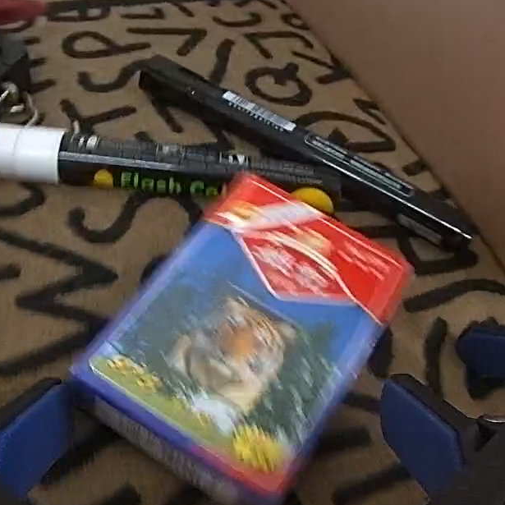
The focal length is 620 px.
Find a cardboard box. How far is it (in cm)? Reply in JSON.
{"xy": [493, 61], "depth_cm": 19.8}
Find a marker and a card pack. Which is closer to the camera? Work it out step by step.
Marker: pixel (123, 168), depth ≈ 20.6 cm
Card pack: pixel (242, 332), depth ≈ 16.0 cm
Depths: 16.0 < 20.6
Closer: card pack
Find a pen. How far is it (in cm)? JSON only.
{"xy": [304, 144], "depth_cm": 22.4}
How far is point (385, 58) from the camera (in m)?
0.257
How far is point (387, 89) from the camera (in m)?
0.262
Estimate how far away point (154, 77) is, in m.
0.239
